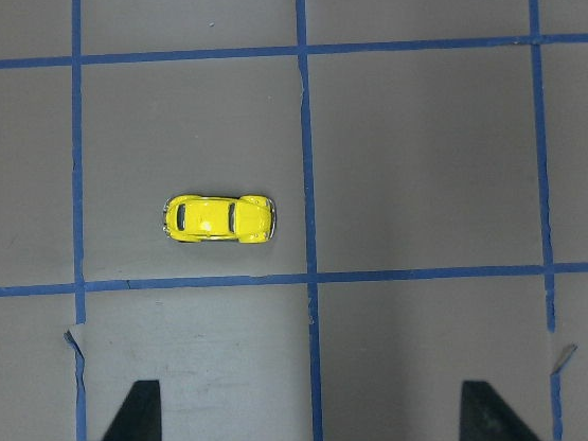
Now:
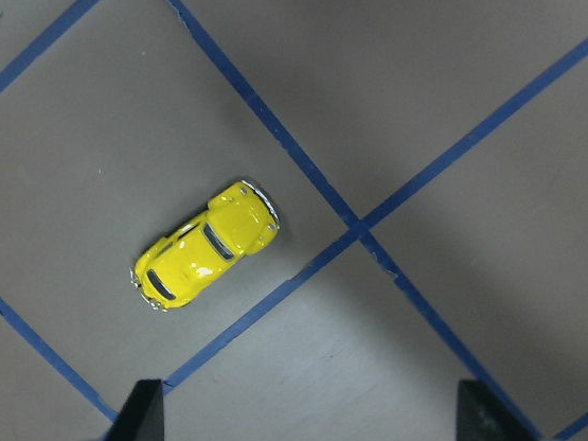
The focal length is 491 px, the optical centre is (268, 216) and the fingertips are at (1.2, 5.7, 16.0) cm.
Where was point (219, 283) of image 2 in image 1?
[210, 245]
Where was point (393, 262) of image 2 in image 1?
[317, 312]
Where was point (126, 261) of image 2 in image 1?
[168, 194]
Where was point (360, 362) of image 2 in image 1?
[251, 360]
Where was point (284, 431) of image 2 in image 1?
[170, 370]
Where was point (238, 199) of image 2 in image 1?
[260, 206]
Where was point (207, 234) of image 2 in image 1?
[229, 208]
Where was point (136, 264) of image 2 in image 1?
[174, 198]
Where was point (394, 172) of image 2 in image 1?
[357, 260]
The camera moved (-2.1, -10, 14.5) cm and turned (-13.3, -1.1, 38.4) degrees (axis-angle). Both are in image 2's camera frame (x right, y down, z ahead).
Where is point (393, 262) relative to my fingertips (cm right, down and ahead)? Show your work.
Same point in image 1: (317, 312)
Lens distortion: small
Corrected for the turn = (317, 312) rotated by (13.3, 1.1, -38.4) degrees = (337, 151)
Parallax in y = 151 − 262 = -111 px
Pixels from centre = 151 − 216 = -65 px
Depth = (focal length × move down − pixels from centre × move ahead) / parallax = (491 × (-10) − (-65) × 14.5) / (-111) = (-4910 − (-942.5)) / (-111) = -3967.5 / (-111) = 35.7 cm
Right of the camera = (x − centre x) × depth / focal length = (393 − 268) × 35.7 / 491 = 9.1 cm
Down from the camera = (y − centre y) × depth / focal length = (262 − 216) × 35.7 / 491 = 3.3 cm
From the fingertips = (right, down, depth) − fingertips = (9.1, 3.3, 35.7) − (1.2, 5.7, 16.0) = (7.9, -2.4, 19.7) cm
Between the fingers? no
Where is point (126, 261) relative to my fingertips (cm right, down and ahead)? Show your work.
Same point in image 1: (168, 194)
Lens distortion: small
Corrected for the turn = (168, 194) rotated by (13.3, 1.1, -38.4) degrees = (146, 152)
Parallax in y = 152 − 261 = -109 px
Pixels from centre = 152 − 216 = -64 px
Depth = (focal length × move down − pixels from centre × move ahead) / parallax = (491 × (-10) − (-64) × 14.5) / (-109) = (-4910 − (-928)) / (-109) = -3982 / (-109) = 36.5 cm
Right of the camera = (x − centre x) × depth / focal length = (126 − 268) × 36.5 / 491 = -10.6 cm
Down from the camera = (y − centre y) × depth / focal length = (261 − 216) × 36.5 / 491 = 3.3 cm
From the fingertips = (right, down, depth) − fingertips = (-10.6, 3.3, 36.5) − (1.2, 5.7, 16.0) = (-11.8, -2.4, 20.5) cm
Between the fingers? no
